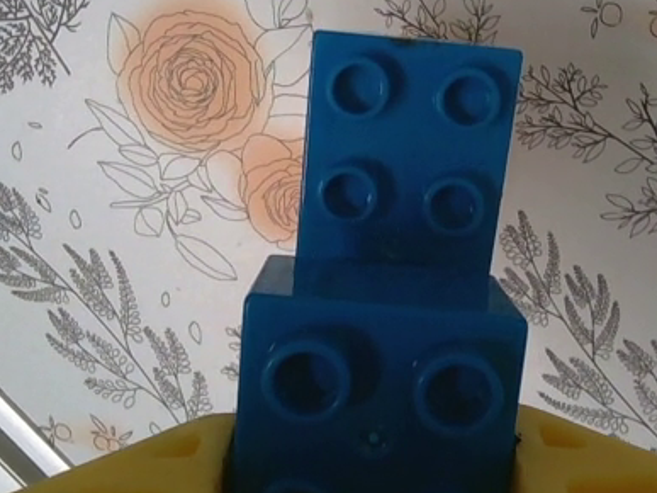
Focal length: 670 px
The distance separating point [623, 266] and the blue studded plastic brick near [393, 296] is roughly 0.123 meters.
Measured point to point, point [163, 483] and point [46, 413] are 0.161 meters apart.
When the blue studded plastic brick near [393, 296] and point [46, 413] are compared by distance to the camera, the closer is the blue studded plastic brick near [393, 296].
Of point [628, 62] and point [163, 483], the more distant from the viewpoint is point [628, 62].
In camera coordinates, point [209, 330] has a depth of 0.200 meters.
